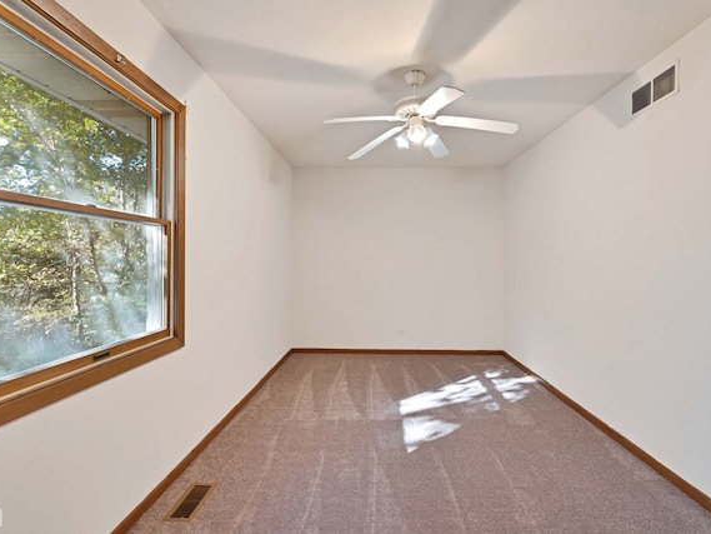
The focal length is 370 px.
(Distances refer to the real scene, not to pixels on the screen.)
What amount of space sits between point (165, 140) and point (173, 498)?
2009 mm

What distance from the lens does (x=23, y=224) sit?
137 centimetres

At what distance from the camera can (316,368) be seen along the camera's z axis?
448cm

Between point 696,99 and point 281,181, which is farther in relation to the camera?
point 281,181

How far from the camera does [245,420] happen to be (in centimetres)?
301

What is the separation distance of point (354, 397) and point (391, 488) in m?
1.43

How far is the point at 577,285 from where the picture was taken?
320cm

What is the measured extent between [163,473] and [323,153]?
3.46 m

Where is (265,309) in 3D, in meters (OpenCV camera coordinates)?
(-0.96, 0.46, 4.00)

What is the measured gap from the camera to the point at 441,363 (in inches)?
186

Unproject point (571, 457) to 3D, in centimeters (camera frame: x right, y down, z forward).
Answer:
(144, 127, 243)

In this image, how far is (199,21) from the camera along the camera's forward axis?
78.6 inches

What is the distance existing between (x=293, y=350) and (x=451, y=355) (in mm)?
2202

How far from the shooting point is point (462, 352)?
5108 mm

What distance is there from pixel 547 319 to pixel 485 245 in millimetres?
1579

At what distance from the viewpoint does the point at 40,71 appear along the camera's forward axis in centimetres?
145

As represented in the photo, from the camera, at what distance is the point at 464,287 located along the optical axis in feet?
16.8

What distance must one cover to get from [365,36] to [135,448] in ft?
8.17

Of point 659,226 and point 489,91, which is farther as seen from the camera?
point 489,91

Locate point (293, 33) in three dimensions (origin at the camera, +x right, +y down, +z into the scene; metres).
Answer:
(-0.35, -1.30, 2.07)

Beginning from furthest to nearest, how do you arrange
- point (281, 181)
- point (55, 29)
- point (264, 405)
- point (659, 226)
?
point (281, 181) > point (264, 405) > point (659, 226) > point (55, 29)

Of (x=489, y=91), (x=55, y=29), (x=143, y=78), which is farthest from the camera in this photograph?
(x=489, y=91)

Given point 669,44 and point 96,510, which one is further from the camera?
point 669,44
